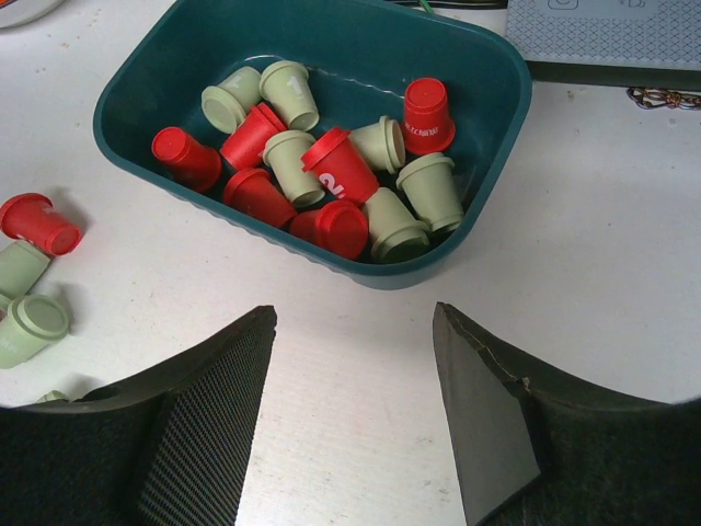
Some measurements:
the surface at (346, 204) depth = 24.5 cm
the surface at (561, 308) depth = 24.7 cm
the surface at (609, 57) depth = 24.5 cm
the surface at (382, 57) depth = 29.3 cm
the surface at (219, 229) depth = 29.8 cm
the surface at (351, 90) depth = 31.9 cm
